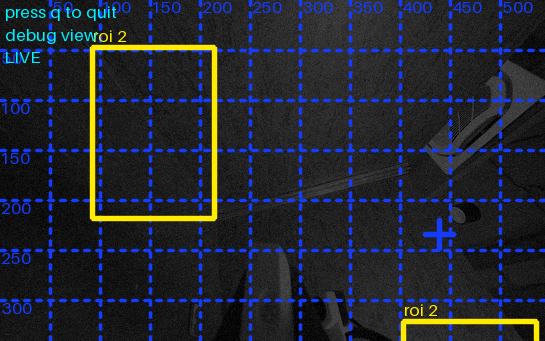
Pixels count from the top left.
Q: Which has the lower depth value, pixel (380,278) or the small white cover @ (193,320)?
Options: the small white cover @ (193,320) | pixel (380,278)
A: the small white cover @ (193,320)
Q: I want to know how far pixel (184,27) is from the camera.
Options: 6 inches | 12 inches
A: 12 inches
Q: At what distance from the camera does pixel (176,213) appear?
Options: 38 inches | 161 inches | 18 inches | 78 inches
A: 18 inches
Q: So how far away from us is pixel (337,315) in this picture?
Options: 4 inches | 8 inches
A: 8 inches
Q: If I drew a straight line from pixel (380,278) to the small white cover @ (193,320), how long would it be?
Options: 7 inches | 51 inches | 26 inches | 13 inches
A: 26 inches
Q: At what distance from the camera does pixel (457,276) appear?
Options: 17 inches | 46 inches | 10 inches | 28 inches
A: 28 inches
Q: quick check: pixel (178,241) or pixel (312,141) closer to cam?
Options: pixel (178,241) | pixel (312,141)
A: pixel (178,241)
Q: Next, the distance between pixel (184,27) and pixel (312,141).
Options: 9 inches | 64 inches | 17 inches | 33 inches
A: 17 inches
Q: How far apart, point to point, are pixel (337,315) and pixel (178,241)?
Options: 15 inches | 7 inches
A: 15 inches
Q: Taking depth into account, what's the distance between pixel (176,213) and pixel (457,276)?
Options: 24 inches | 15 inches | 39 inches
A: 39 inches
